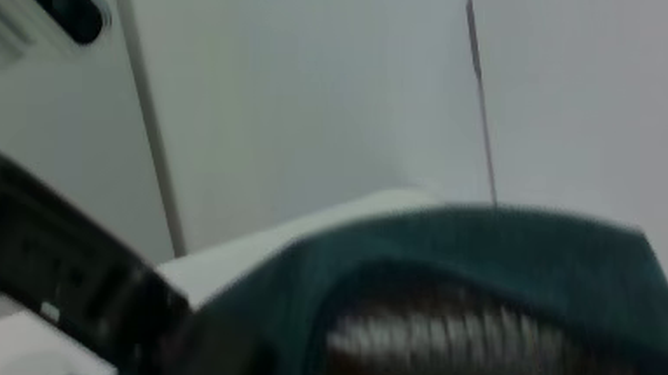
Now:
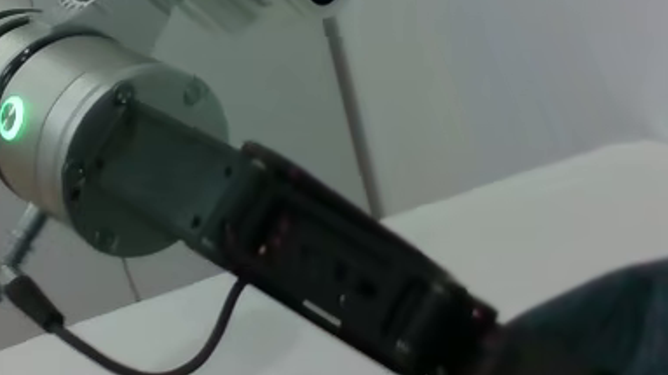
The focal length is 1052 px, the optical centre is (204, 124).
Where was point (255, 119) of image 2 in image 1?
[60, 167]
